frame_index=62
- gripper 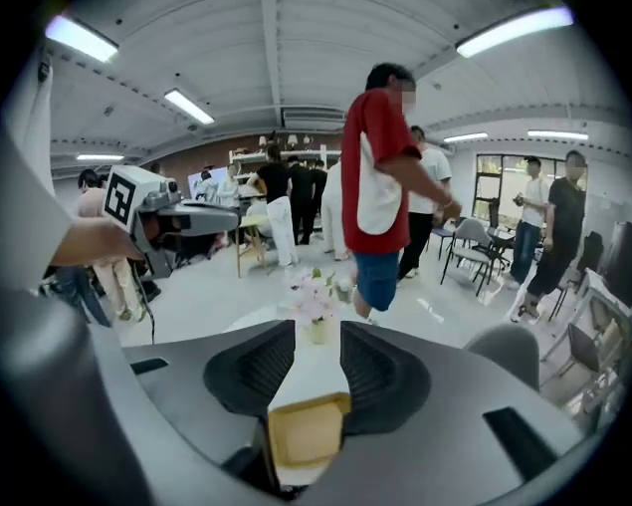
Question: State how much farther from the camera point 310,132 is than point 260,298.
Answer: around 1.74 meters

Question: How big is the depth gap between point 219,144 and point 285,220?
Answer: around 1.34 meters

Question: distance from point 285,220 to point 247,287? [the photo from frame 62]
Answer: around 0.99 meters

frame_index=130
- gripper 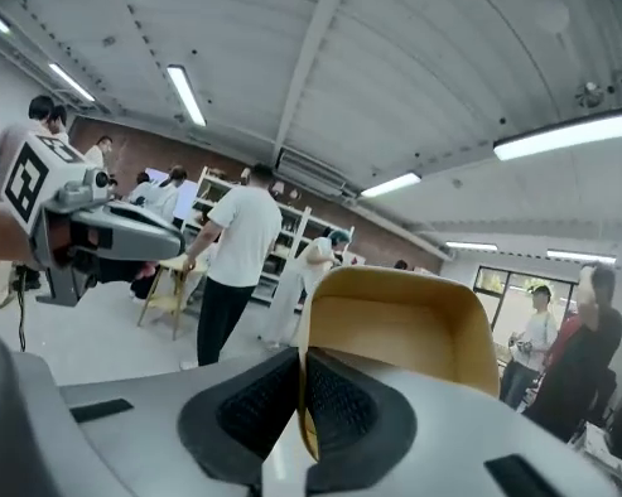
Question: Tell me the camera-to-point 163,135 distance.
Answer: around 3.51 meters

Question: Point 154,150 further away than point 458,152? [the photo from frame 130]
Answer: yes

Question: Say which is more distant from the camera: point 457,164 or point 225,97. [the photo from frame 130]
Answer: point 225,97

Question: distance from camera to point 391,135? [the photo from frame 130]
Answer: around 2.20 meters

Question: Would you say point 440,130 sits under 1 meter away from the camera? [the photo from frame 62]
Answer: no

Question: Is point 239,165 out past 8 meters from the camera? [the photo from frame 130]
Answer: no

